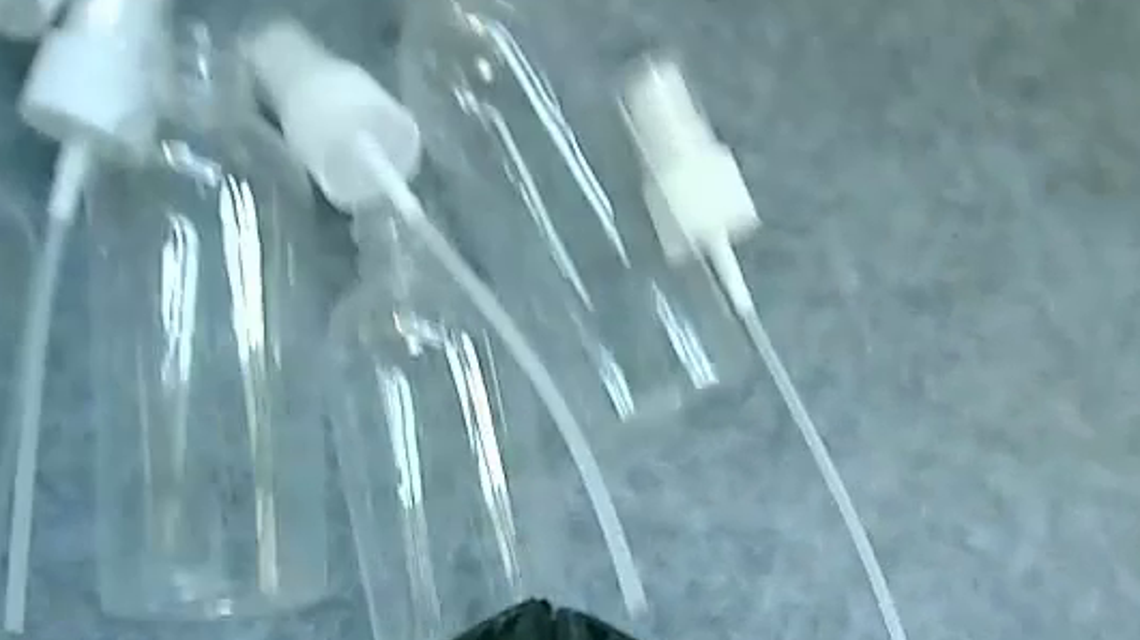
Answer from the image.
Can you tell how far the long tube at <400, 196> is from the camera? 8.4 in.
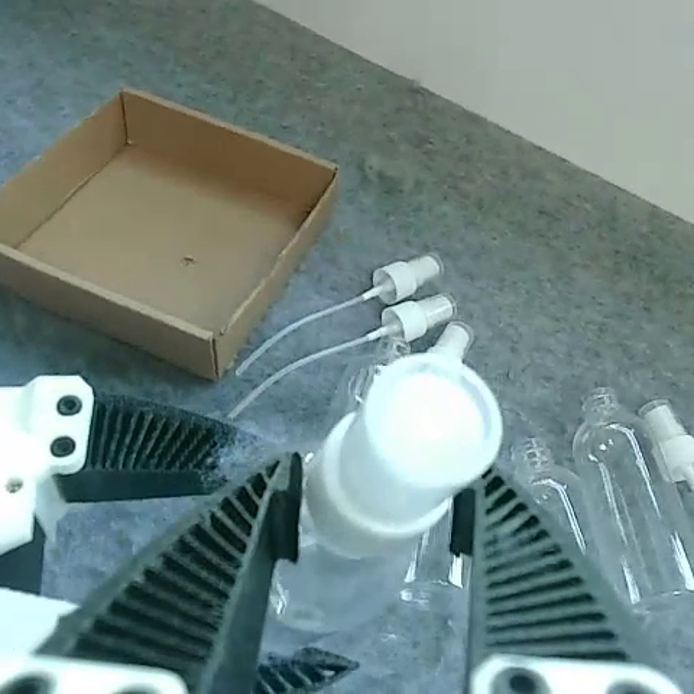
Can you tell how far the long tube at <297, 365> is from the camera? 13.9 in.
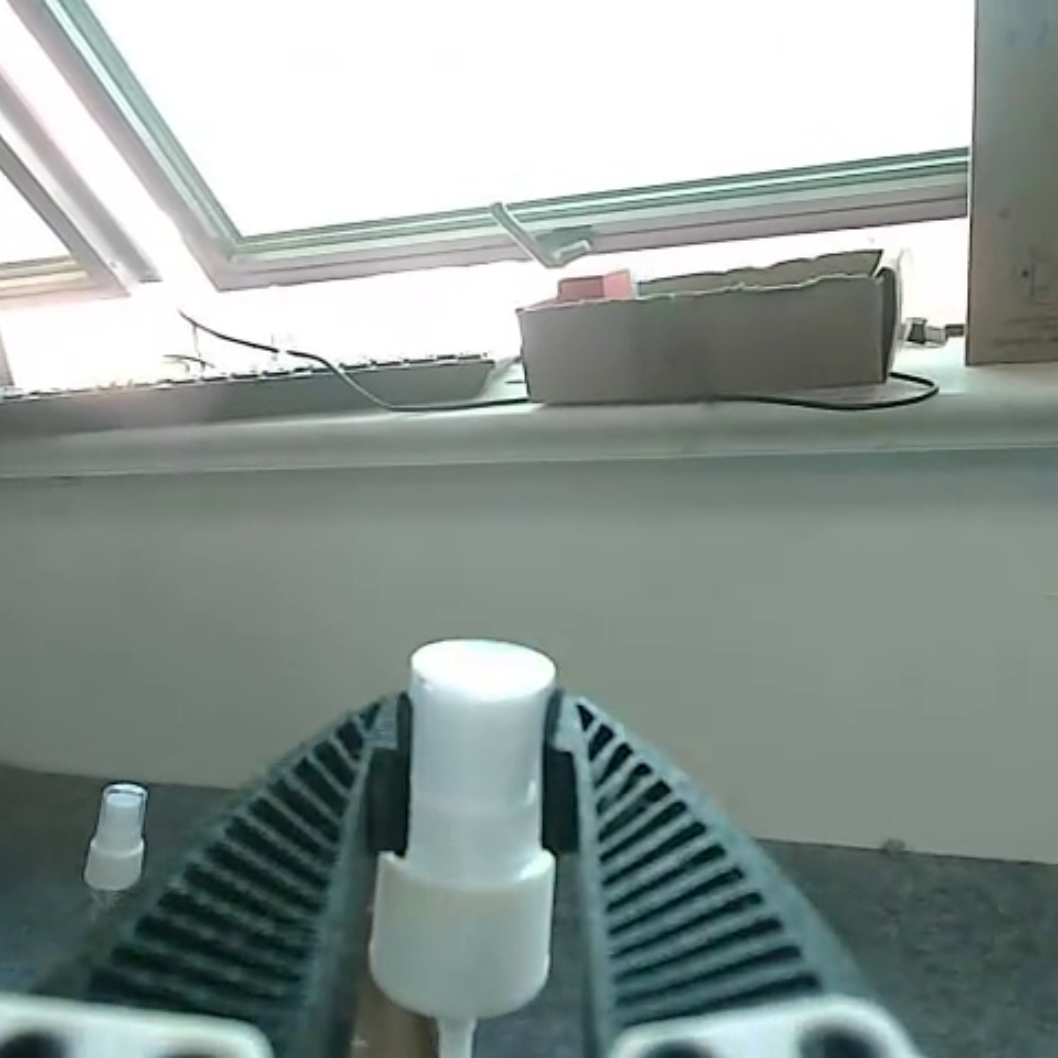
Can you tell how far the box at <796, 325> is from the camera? 17.6 in.
